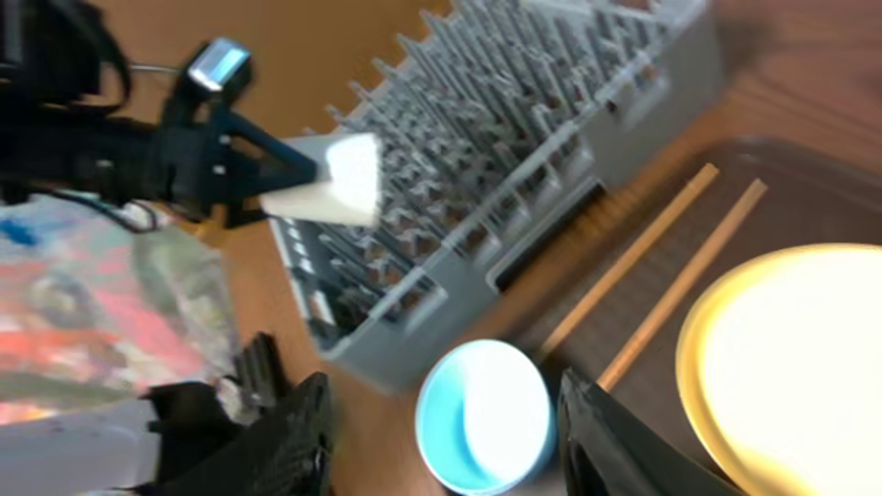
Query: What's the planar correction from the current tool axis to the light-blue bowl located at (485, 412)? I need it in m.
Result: 0.043 m to the right, 0.234 m down
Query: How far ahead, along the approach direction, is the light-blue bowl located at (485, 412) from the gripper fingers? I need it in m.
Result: 0.234 m
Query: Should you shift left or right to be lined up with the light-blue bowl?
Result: right
